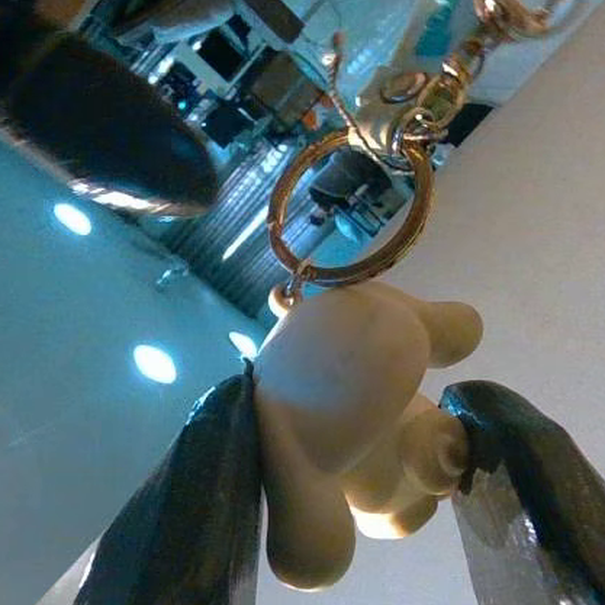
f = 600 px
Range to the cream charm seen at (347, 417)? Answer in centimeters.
8.5cm
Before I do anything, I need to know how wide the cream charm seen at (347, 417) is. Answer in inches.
1.2in
